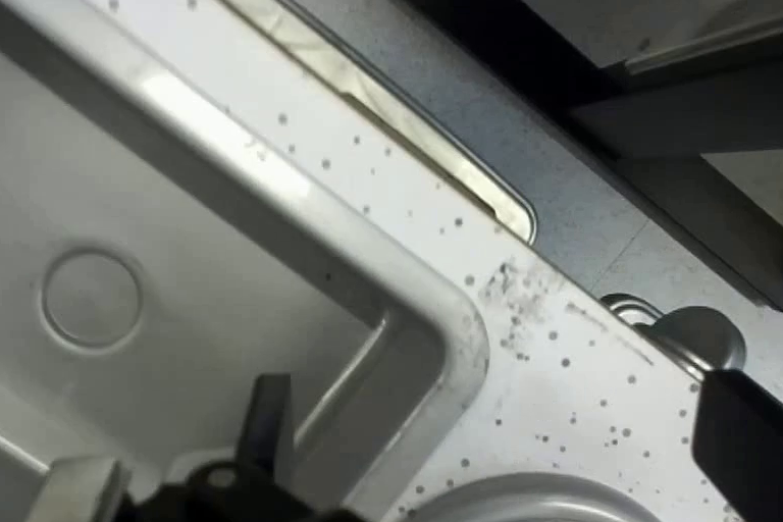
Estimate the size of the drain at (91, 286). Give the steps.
True span ≈ 4.1 cm
Opposite edges: (91, 249), (91, 348)
Apparent span = 348 - 249 = 99 px
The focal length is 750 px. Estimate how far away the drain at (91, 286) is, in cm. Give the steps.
Distance = focal length × true span / apparent span = 750 × 4.1 / 99 = 31.1 cm
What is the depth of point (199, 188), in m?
0.305
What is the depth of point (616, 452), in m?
0.257
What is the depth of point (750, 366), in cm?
83.5
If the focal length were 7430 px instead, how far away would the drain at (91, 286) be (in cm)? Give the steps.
Distance = focal length × true span / apparent span = 7430 × 4.1 / 99 = 307.7 cm
